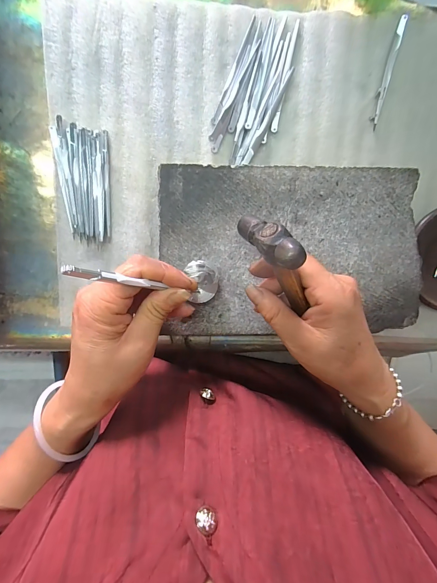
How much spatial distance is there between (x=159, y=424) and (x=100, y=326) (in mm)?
94

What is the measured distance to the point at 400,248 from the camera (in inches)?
10.76

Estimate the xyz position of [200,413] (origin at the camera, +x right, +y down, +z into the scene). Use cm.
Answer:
(-1.4, 9.6, 23.4)

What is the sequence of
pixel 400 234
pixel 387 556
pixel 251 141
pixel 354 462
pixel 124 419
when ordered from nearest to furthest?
pixel 387 556 < pixel 354 462 < pixel 124 419 < pixel 400 234 < pixel 251 141

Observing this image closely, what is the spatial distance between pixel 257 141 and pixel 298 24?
4.58 inches

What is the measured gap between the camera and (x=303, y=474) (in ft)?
0.654

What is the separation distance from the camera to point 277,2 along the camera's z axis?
0.950 feet

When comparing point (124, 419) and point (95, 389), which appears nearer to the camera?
point (95, 389)

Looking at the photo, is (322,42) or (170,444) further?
(322,42)

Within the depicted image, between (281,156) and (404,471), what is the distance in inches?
12.47

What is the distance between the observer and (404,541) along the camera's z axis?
0.568ft

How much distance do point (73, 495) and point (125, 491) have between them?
34mm

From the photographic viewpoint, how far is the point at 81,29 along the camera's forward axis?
0.924 feet

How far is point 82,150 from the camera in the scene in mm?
292

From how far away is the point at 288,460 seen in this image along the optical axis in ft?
0.676

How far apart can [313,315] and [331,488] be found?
114mm

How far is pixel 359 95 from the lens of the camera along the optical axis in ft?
0.993

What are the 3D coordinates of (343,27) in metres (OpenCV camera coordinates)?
(0.123, -0.258, 0.291)

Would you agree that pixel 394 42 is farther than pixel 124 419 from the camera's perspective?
Yes

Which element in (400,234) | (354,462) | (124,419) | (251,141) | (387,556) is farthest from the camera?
(251,141)

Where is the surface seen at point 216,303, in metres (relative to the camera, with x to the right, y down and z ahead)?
(-0.001, 0.011, 0.273)

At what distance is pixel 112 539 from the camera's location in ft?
0.589
